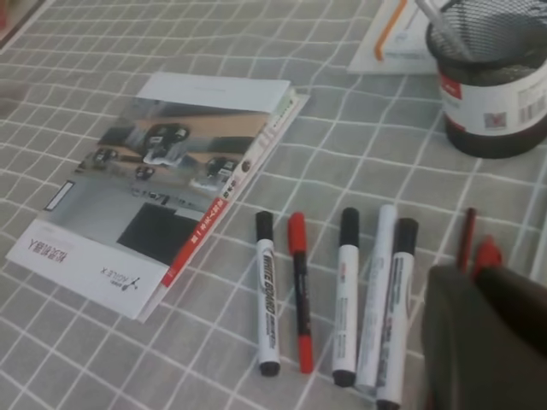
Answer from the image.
[request] What distance separates point (56,184) from the camera?
A) 1791 millimeters
B) 613 millimeters
C) 1048 millimeters
[reply] B
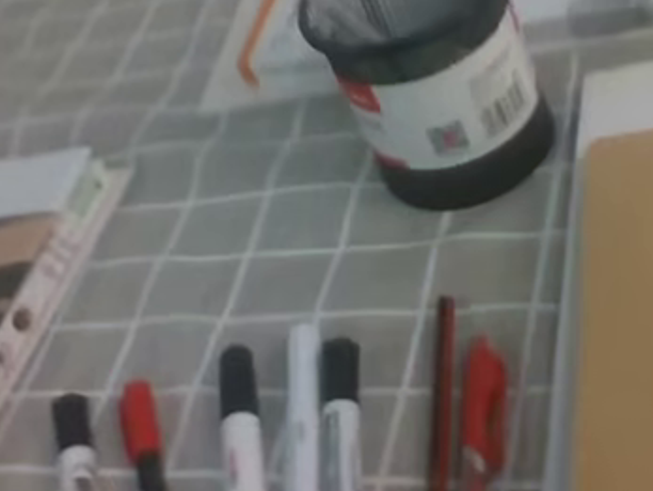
[request] What distance separates point (177,390) from the camera?
A) 484 millimeters
B) 1687 millimeters
C) 903 millimeters
[reply] A
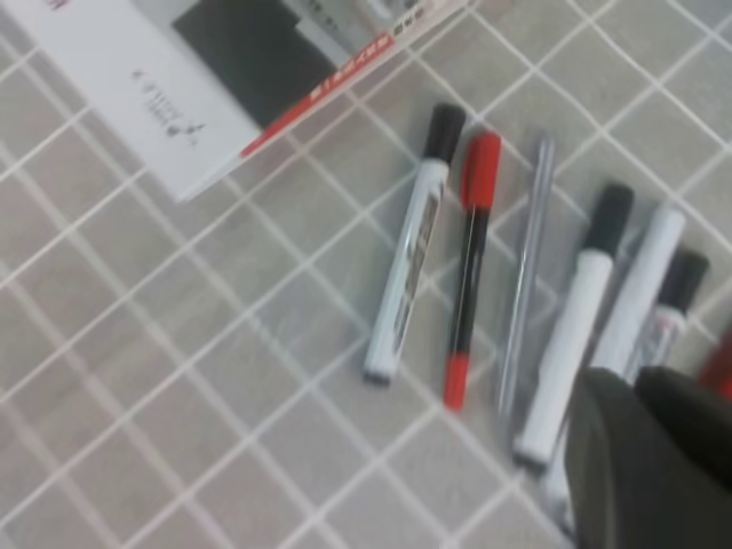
[request] What distance separates point (539,381) from the camera?
A) 306 millimeters
B) 168 millimeters
[reply] A
